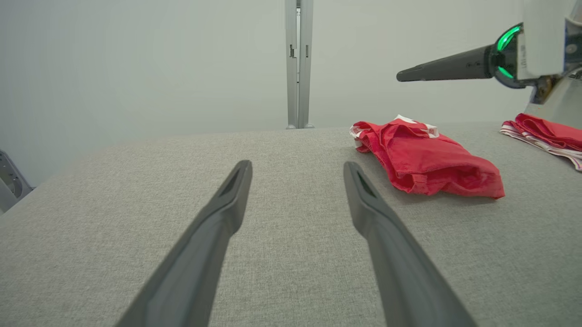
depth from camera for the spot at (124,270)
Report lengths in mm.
202 mm
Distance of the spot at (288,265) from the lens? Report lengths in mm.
205 mm
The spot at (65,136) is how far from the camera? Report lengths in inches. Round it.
29 in
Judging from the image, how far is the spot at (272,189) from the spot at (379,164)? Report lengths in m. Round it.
0.17 m
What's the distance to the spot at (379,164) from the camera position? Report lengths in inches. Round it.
13 in
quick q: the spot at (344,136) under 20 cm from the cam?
no
